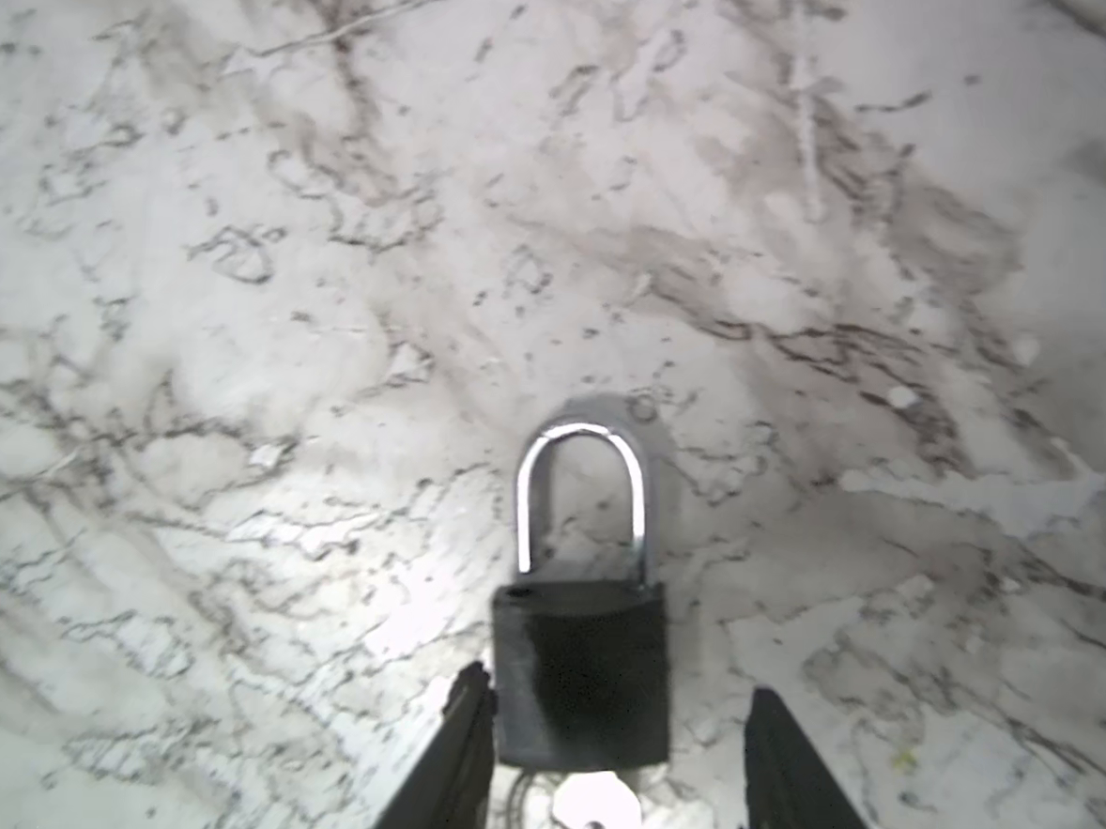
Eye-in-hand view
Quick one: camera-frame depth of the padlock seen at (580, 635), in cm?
About 10.8 cm.

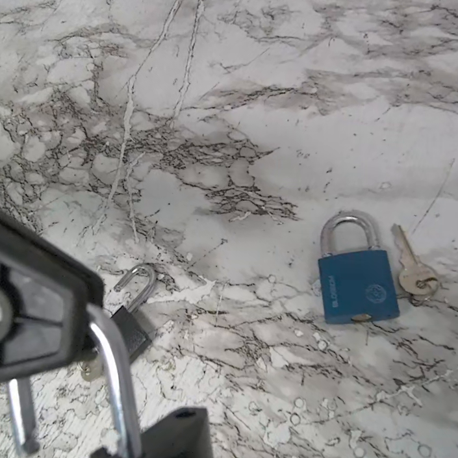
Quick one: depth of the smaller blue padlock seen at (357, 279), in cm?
About 23.7 cm.

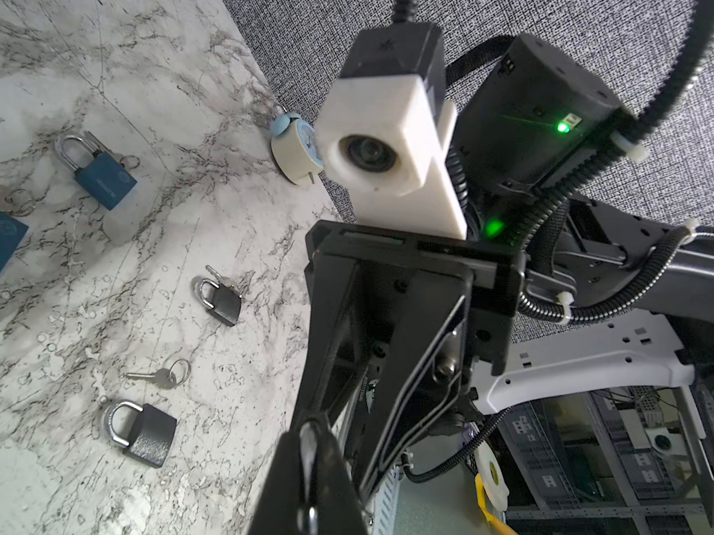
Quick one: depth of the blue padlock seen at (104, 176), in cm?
About 29.6 cm.

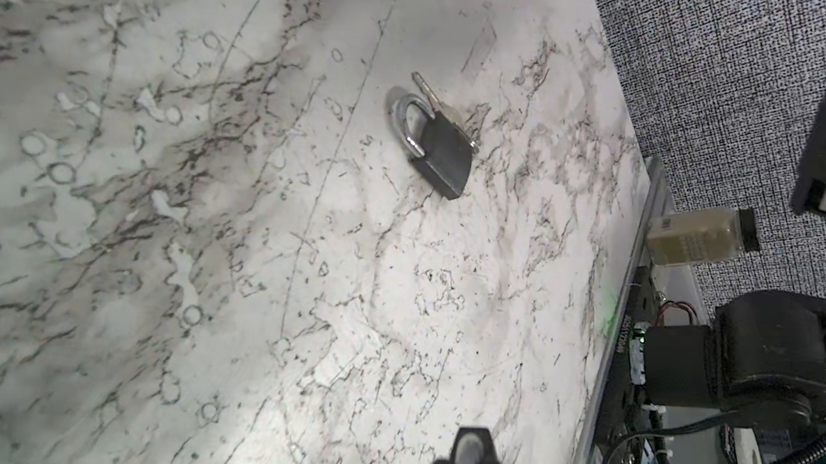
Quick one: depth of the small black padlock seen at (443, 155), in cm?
About 23.1 cm.

